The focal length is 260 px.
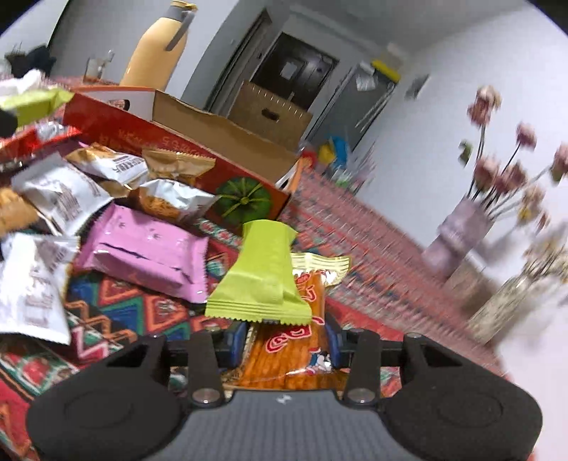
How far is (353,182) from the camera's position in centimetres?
210.4

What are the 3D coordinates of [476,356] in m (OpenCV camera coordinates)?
(0.375, 0.196, 0.391)

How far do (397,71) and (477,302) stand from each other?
12.073 feet

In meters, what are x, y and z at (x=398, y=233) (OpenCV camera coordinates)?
(0.358, -0.074, 0.784)

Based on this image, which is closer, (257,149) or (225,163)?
(225,163)

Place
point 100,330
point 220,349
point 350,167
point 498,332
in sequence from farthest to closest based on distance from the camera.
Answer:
point 350,167 > point 498,332 > point 100,330 > point 220,349

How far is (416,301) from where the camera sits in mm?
423

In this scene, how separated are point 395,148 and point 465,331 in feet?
5.550

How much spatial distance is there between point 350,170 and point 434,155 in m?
1.427

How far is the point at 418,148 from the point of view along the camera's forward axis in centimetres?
140.9

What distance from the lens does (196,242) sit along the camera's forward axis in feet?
0.686

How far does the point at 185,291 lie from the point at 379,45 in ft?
15.642

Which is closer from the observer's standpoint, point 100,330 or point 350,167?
point 100,330

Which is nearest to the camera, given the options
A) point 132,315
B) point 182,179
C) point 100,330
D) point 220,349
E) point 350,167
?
point 220,349

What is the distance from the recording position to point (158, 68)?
1.663 ft

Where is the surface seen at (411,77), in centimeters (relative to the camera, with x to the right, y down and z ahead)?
(134.4, -190.6, 209.4)

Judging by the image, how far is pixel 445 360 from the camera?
0.070 metres

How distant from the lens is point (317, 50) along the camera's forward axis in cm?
362.2

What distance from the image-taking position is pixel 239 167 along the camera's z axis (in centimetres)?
24.2

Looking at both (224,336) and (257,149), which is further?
(257,149)

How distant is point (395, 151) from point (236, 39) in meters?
2.541

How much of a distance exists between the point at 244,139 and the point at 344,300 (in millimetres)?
325

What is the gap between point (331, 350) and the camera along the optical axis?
0.342 feet
